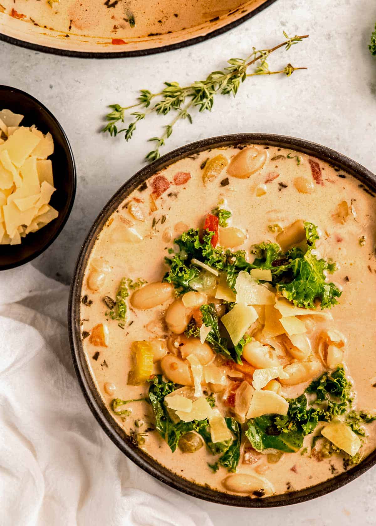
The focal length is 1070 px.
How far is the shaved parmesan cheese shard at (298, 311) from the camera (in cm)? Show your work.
Edges: (275, 302), (331, 319)
Physical size: about 2.6 cm
Size in pixels = sqrt((331 - 275)^2 + (319 - 302)^2) = 59 px
Depth = focal length * physical size / size in pixels = 1070 * 2.6 / 59 = 47.2 cm
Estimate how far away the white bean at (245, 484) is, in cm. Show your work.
Edges: (222, 481), (274, 490)
Physical size: about 2.4 cm
Size in pixels = sqrt((274 - 222)^2 + (490 - 481)^2) = 53 px
Depth = focal length * physical size / size in pixels = 1070 * 2.4 / 53 = 48.5 cm
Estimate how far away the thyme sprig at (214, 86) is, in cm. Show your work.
Edges: (104, 133), (308, 36)
Physical size: about 10.7 cm
Size in pixels = sqrt((308 - 104)^2 + (133 - 36)^2) = 226 px
Depth = focal length * physical size / size in pixels = 1070 * 10.7 / 226 = 50.7 cm
